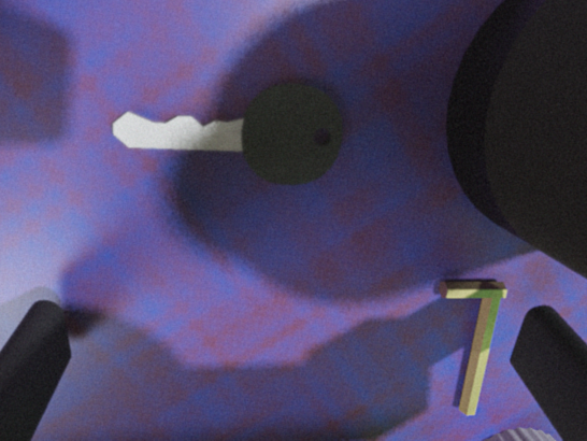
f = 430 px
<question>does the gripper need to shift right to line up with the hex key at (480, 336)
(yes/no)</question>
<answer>yes</answer>
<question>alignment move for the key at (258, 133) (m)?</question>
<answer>0.008 m left, 0.043 m up</answer>
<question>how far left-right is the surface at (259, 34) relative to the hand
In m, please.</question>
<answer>0.008 m left</answer>
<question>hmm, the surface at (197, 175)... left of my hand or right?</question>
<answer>left</answer>
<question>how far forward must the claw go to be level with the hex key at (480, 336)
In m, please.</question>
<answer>about 0.009 m</answer>
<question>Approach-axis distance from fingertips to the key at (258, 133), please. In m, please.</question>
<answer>about 0.012 m</answer>
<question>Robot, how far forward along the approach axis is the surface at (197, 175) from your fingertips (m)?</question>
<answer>about 0.013 m</answer>
